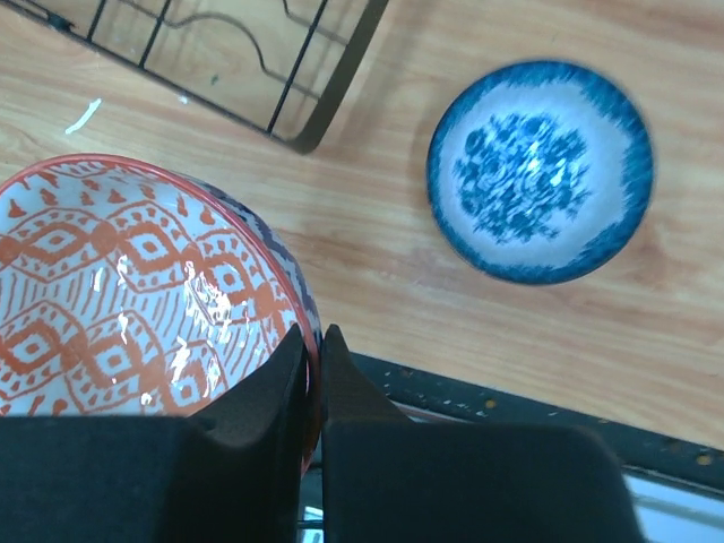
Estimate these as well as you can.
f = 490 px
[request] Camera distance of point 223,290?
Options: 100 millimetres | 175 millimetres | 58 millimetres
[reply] 175 millimetres
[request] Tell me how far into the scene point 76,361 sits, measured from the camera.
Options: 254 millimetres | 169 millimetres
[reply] 169 millimetres
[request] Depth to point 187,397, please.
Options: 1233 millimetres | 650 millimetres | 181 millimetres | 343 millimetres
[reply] 181 millimetres
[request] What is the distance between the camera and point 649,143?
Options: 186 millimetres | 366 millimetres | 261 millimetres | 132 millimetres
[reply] 261 millimetres
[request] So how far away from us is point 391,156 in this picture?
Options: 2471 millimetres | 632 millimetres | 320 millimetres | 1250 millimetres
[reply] 320 millimetres
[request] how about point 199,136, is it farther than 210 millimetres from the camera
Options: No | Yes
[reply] Yes
